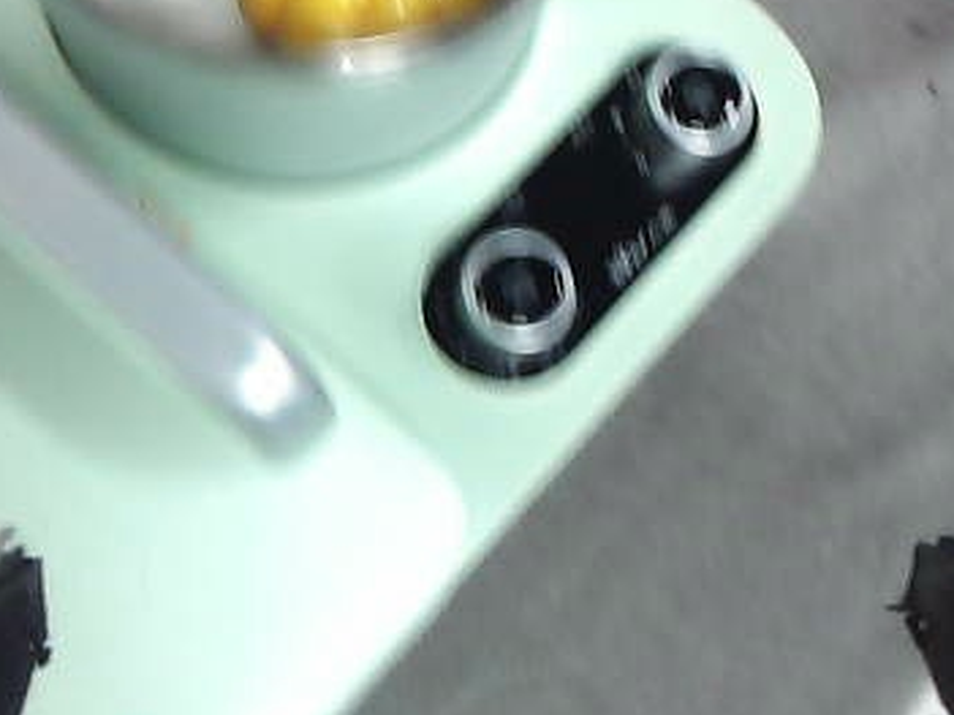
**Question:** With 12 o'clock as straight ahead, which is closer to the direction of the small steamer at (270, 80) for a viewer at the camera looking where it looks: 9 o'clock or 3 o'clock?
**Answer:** 9 o'clock

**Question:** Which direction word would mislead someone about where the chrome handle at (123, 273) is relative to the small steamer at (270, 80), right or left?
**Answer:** right

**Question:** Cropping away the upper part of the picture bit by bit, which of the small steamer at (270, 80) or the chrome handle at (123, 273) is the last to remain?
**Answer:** the chrome handle

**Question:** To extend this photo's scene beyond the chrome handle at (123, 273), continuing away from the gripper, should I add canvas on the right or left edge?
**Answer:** left

